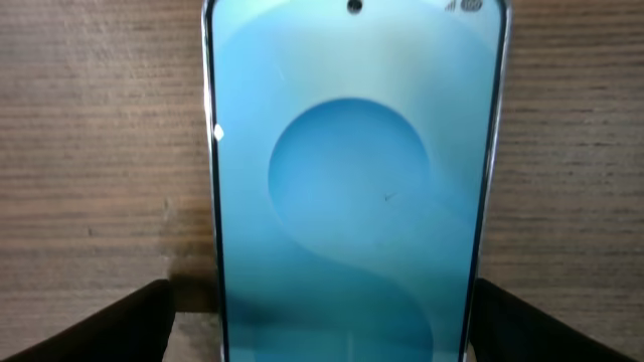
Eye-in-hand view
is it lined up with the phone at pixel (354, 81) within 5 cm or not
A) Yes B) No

B)

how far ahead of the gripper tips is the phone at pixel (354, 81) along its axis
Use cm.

0.6 cm

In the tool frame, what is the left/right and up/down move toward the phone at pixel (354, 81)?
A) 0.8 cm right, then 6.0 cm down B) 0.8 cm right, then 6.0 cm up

B)

